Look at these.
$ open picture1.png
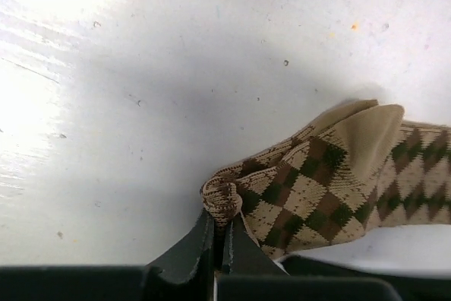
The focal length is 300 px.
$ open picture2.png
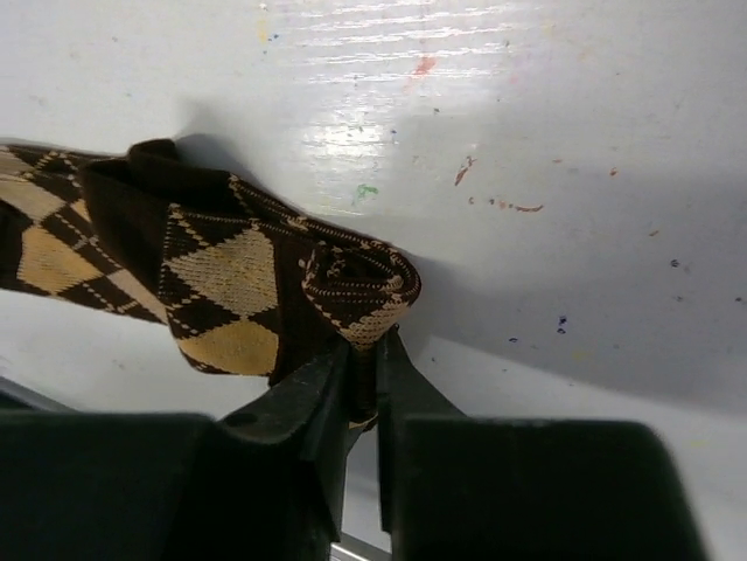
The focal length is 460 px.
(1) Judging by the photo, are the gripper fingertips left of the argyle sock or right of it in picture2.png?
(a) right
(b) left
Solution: (a)
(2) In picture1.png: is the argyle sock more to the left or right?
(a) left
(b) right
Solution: (b)
